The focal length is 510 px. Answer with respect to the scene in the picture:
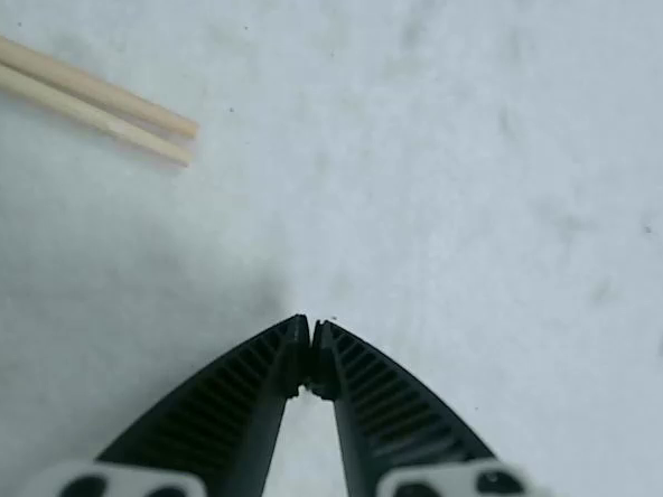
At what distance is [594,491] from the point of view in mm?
179

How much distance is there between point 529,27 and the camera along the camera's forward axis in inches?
6.81

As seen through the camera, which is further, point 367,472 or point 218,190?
point 218,190

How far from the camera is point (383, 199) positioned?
0.502 feet

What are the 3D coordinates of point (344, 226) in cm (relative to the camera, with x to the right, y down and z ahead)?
(0.4, -0.6, 14.9)

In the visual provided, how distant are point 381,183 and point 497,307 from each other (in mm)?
56

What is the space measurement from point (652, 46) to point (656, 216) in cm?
6.4

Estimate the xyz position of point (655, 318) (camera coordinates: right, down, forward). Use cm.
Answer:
(11.7, 2.5, 18.9)

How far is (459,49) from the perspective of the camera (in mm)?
163

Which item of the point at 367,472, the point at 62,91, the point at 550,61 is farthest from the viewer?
the point at 550,61

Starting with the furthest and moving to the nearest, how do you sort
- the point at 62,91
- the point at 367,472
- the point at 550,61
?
the point at 550,61 > the point at 62,91 > the point at 367,472

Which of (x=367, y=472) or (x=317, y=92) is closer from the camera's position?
(x=367, y=472)

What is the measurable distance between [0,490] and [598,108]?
21.3 centimetres

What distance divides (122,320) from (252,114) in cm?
6.5

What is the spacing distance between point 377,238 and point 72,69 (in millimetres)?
93

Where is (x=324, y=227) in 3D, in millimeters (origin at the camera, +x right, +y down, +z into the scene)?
(-2, -6, 147)

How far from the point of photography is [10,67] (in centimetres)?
12.2

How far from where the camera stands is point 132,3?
0.13m

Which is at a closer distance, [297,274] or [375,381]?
[375,381]

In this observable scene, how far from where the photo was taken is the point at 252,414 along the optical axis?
0.09 meters

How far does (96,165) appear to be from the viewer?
12.7 centimetres

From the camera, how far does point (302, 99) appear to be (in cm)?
14.5

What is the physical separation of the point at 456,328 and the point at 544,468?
5.8cm
